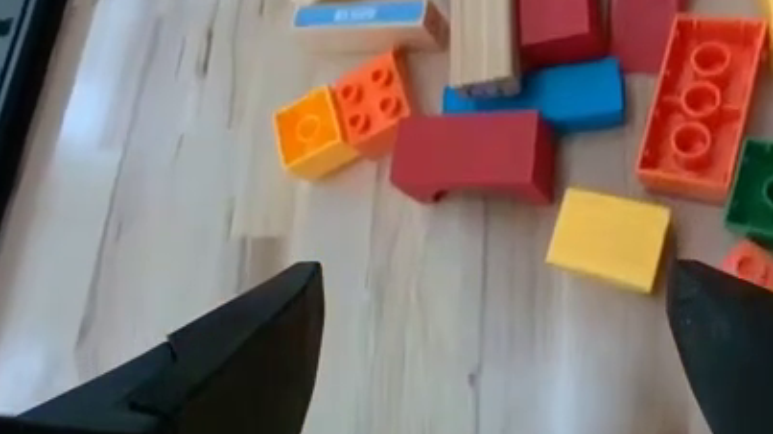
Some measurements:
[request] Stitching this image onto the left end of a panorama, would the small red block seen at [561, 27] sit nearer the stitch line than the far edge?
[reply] yes
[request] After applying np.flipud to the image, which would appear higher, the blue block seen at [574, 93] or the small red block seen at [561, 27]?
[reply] the blue block
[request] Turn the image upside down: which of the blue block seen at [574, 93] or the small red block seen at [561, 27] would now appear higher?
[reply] the blue block
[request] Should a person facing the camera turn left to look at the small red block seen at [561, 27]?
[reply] yes
